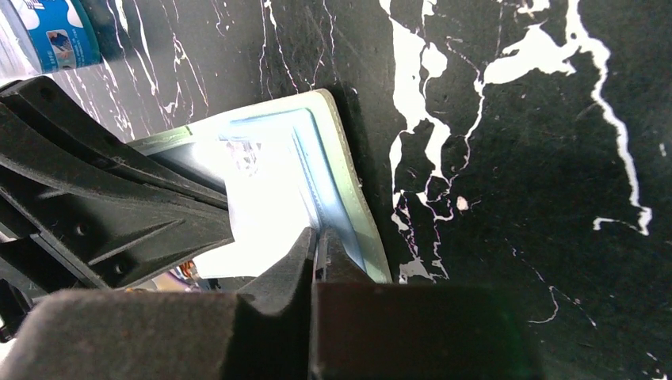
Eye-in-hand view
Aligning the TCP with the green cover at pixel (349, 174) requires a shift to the right.
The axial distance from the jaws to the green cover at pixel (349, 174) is 6 mm.
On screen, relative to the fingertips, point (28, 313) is lower.
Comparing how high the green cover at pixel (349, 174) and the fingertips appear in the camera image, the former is higher.
